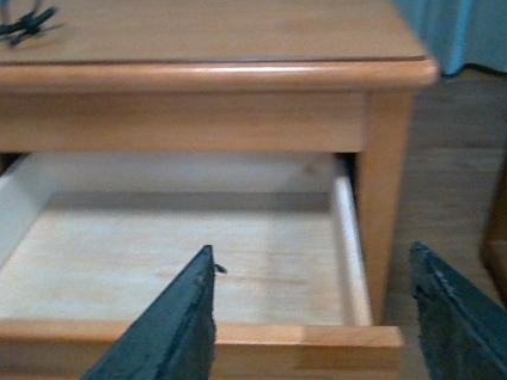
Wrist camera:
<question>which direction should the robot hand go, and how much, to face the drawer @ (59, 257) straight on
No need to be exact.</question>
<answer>Left: 214 mm, down: 257 mm</answer>
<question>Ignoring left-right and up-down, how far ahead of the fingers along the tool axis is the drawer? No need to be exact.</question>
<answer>277 mm</answer>
